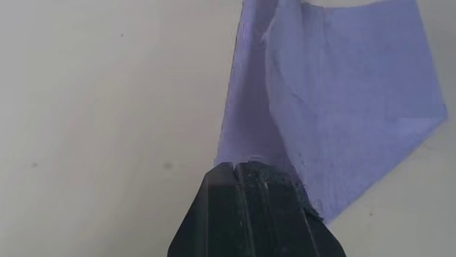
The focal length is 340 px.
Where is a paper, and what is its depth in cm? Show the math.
Pixel: (334, 93)
Edge pixels: (234, 62), (433, 130)
Apparent span = √((433 − 234)² + (130 − 62)²) = 210 px
True span ≈ 7.0 cm
Depth = focal length × true span ÷ apparent span = 340 × 7.0 ÷ 210 = 11.3 cm
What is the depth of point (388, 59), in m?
0.12
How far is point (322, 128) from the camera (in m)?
0.10
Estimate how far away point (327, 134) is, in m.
0.10
